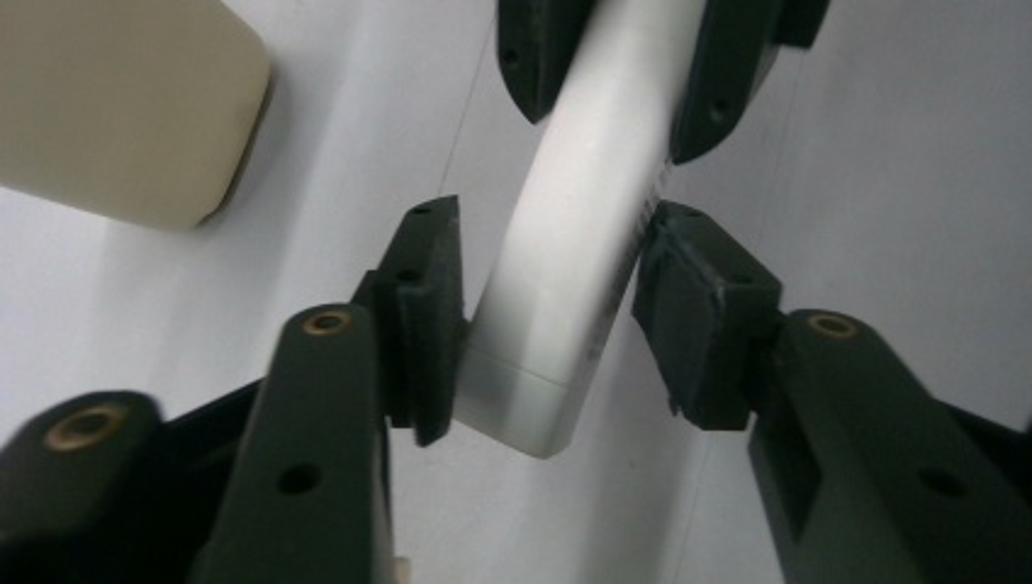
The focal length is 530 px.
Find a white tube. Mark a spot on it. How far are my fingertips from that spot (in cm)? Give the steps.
Where the fingertips would meet: at (539, 269), depth ~ 10.8 cm
White tube: at (543, 322), depth ~ 8.4 cm
Forward = object depth - fingertip depth = 8.4 - 10.8 = -2.4 cm
Right of the fingertips ~ 0.0 cm
Down from the fingertips ~ 0.9 cm
Straight-line distance = sqrt(forward**2 + right**2 + down**2) = sqrt((-2.4)**2 + 0.0**2 + 0.9**2) = 2.6 cm
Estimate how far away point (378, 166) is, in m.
0.174
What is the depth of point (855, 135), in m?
0.125
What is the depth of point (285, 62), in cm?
19.9
